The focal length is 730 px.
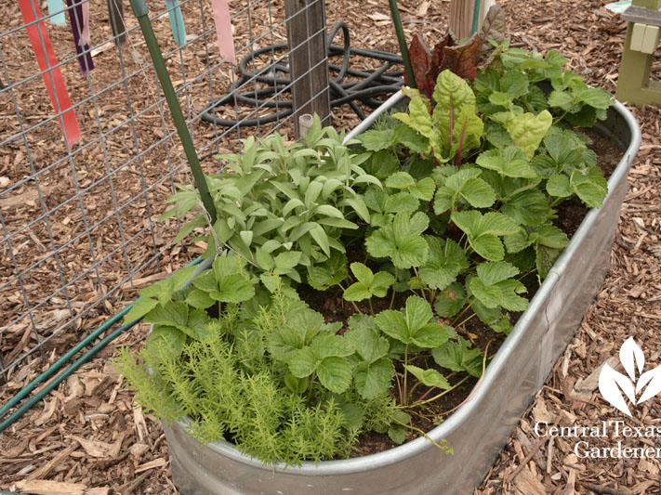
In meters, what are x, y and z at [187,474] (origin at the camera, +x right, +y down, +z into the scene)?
(-0.32, 0.50, 1.61)

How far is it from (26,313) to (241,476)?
0.94 m

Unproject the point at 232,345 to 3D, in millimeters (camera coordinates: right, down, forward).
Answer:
(-208, 208, 1551)

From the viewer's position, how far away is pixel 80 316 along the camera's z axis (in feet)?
7.30

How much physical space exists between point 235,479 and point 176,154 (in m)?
1.78

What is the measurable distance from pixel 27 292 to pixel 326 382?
1.35 metres

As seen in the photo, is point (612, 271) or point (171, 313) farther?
point (612, 271)

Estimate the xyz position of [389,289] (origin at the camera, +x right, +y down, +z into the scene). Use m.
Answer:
(0.16, 0.11, 1.95)

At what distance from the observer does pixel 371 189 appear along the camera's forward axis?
6.38 ft

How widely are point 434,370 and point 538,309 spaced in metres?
0.31

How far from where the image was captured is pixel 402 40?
224 cm

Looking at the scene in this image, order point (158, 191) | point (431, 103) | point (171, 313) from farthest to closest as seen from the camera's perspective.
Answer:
point (158, 191) > point (431, 103) > point (171, 313)

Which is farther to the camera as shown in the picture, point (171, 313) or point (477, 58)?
point (477, 58)

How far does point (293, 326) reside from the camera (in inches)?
59.0

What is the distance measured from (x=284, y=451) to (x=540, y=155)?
1183 mm

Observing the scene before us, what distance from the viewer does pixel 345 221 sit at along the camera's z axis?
1.81 meters

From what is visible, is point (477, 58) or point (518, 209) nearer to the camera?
point (518, 209)

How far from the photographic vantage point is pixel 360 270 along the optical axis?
1724 millimetres

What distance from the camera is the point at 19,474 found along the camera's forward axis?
1.87 m

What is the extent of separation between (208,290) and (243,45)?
7.81ft

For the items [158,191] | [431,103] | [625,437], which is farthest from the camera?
[158,191]

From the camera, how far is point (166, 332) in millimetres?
1571

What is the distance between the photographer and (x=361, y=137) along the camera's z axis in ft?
6.91
